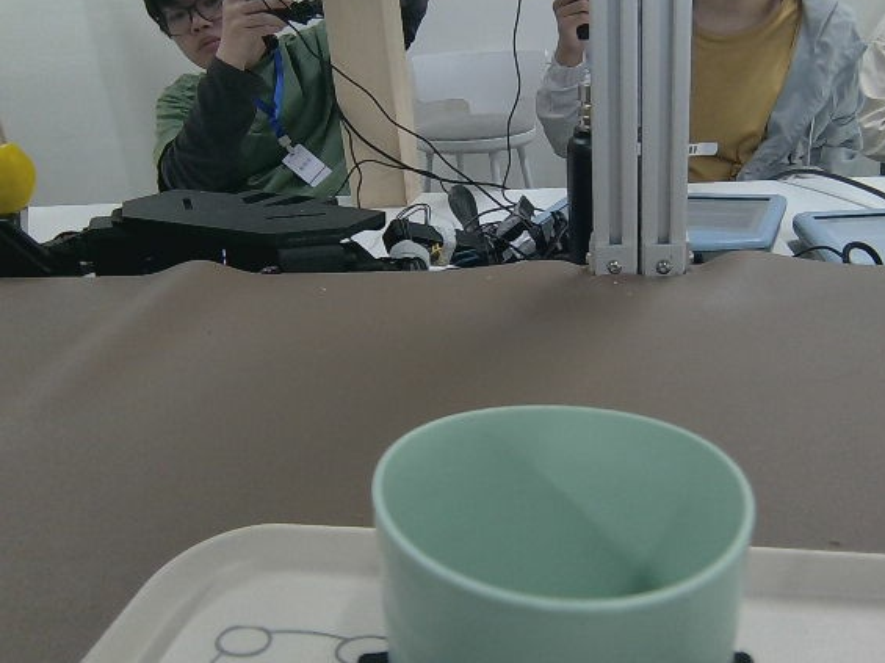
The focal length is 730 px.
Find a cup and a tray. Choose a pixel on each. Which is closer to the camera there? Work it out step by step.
Cup: at (549, 533), depth ≈ 18.7 cm
Tray: at (262, 593), depth ≈ 25.5 cm
Compare the depths: 18.7 < 25.5
Closer to the camera: cup
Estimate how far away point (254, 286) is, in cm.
55.1
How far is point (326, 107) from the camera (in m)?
1.451
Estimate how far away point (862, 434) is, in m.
0.320
